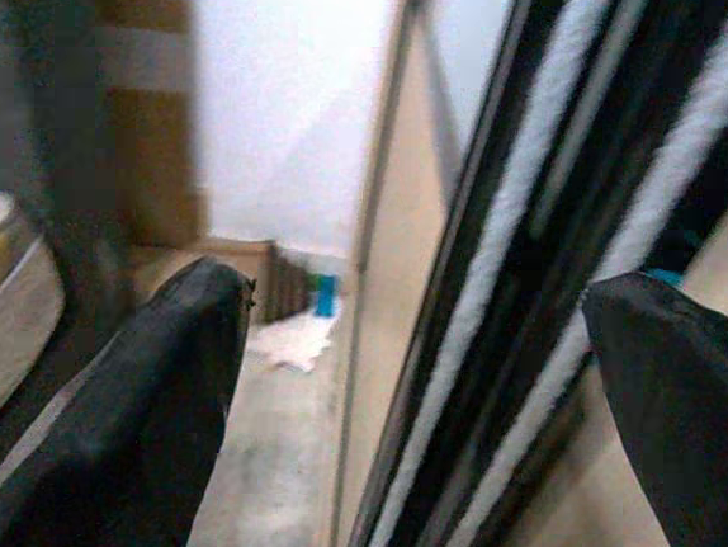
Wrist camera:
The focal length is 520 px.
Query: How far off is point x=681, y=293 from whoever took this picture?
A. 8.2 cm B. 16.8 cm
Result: A. 8.2 cm
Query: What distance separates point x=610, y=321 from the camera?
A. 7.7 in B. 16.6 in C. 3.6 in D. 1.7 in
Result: C. 3.6 in
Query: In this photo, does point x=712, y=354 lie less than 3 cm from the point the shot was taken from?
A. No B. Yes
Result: A. No
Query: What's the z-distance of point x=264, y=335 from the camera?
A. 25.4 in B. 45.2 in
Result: B. 45.2 in
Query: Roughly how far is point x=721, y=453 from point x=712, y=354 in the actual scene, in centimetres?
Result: 1.2 cm
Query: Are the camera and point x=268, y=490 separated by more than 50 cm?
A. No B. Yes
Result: B. Yes
